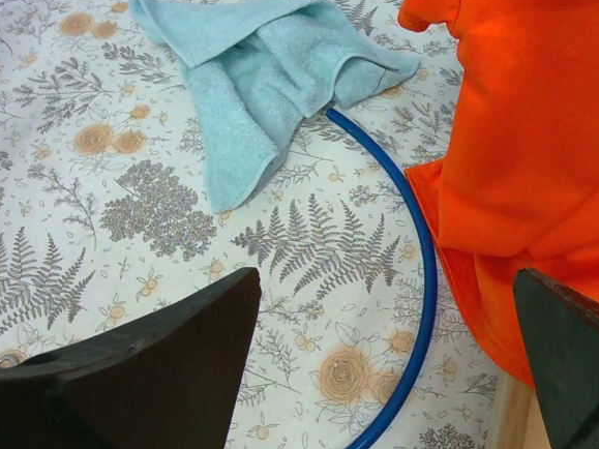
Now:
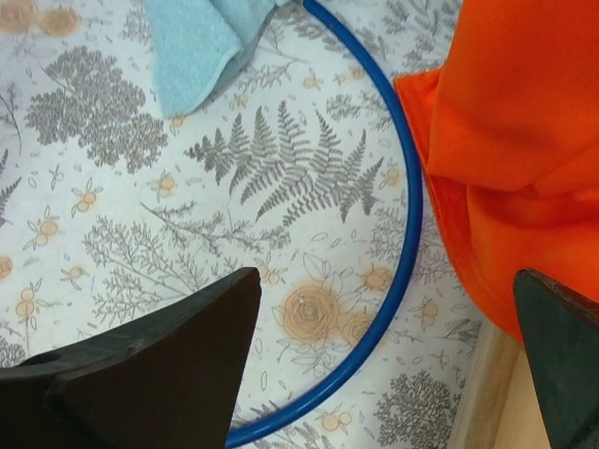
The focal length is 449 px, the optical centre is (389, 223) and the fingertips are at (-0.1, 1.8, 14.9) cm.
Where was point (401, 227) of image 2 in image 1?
[419, 294]
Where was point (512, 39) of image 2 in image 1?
[494, 140]
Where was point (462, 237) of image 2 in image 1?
[474, 299]
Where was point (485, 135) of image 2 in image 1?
[483, 211]
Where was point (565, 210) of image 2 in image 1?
[559, 270]
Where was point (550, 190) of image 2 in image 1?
[543, 254]
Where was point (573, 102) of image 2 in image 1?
[549, 181]
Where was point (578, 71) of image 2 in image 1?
[549, 158]
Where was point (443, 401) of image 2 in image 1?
out of view
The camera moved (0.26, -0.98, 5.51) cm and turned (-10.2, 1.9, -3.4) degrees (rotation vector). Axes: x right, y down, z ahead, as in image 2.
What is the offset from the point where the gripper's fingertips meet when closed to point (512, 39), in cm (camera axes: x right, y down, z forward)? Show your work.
Match in image 1: (494, 140)
Lens distortion: small
Without the rotation = (494, 140) rotated by (10.2, -1.9, 3.4) degrees = (491, 61)
Disparity in y = 61 − 39 = 22 px
Pixels from centre = 61 − 223 = -162 px
Depth = (focal length × move down − pixels from centre × move ahead) ÷ disparity = (449 × (-0.98) − (-162) × 5.51) ÷ 22 = (-440.02 − (-892.62)) ÷ 22 = 452.6 ÷ 22 = 20.6 cm
Right of the camera = (x − centre x) × depth ÷ focal length = (512 − 389) × 20.6 ÷ 449 = 5.6 cm
Down from the camera = (y − centre y) × depth ÷ focal length = (39 − 223) × 20.6 ÷ 449 = -8.4 cm
From the fingertips = (right, down, depth) − fingertips = (5.6, -8.4, 20.6) − (-0.1, 1.8, 14.9) = (5.7, -10.2, 5.7) cm
Between the fingers? no
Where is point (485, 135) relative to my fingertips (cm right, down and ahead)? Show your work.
Match in image 1: (483, 211)
Lens distortion: small
Without the rotation = (483, 211) rotated by (10.2, -1.9, 3.4) degrees = (472, 135)
Disparity in x = 472 − 485 = -13 px
Pixels from centre = 472 − 389 = 83 px
Depth = (focal length × move right − pixels from centre × move ahead) ÷ disparity = (449 × 0.26 − 83 × 5.51) ÷ (-13) = (116.74 − 457.33) ÷ (-13) = -340.59 ÷ (-13) = 26.2 cm
Right of the camera = (x − centre x) × depth ÷ focal length = (485 − 389) × 26.2 ÷ 449 = 5.6 cm
Down from the camera = (y − centre y) × depth ÷ focal length = (135 − 223) × 26.2 ÷ 449 = -5.1 cm
From the fingertips = (right, down, depth) − fingertips = (5.6, -5.1, 26.2) − (-0.1, 1.8, 14.9) = (5.7, -6.9, 11.3) cm
Between the fingers? no
